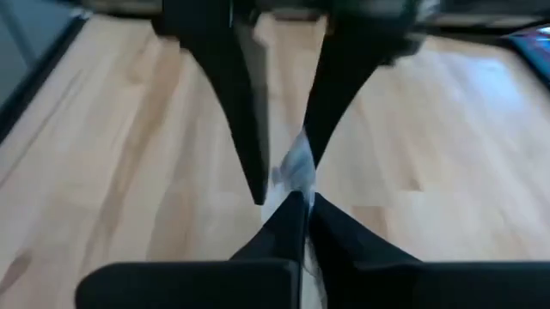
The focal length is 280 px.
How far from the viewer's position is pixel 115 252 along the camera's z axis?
8.18 inches

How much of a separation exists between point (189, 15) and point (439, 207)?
0.295 m

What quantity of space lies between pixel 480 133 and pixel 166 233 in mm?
401

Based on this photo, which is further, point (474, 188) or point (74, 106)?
point (474, 188)

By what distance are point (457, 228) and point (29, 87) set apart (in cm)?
45.4

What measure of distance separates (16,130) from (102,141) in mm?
73

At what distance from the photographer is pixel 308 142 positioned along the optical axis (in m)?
0.110

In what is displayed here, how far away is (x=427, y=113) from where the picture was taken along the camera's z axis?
1.227 ft

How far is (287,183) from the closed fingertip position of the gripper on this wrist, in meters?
0.011

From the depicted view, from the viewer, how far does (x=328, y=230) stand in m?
0.074

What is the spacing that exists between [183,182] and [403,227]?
21.1 cm

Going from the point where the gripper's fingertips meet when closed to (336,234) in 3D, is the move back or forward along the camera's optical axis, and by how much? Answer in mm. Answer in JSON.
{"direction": "back", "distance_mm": 38}

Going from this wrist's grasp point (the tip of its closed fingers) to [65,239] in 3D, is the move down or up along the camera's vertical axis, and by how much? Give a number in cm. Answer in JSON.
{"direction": "down", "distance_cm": 4.5}

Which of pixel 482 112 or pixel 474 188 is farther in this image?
pixel 482 112

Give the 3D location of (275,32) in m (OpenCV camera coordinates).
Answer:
(-0.007, -0.188, 0.424)

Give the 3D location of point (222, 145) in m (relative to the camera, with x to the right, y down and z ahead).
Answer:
(-0.059, -0.010, 0.283)

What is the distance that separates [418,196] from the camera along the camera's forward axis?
29.1 cm

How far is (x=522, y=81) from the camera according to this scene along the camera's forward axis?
47.3 cm

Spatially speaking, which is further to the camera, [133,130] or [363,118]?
[363,118]

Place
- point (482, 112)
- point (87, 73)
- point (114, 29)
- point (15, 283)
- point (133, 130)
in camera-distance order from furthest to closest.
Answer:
point (482, 112) > point (114, 29) > point (87, 73) > point (133, 130) > point (15, 283)

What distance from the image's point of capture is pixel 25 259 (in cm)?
19.5

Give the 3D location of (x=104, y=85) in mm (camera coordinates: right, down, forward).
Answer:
(-192, -76, 301)

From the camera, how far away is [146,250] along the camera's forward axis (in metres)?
0.213

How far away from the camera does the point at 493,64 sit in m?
0.490

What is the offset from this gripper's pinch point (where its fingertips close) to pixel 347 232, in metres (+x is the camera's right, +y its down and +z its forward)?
(0.007, 0.002, -0.037)

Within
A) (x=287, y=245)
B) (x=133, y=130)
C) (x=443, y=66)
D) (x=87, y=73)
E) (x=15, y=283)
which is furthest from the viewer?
(x=443, y=66)

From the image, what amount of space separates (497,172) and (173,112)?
0.383m
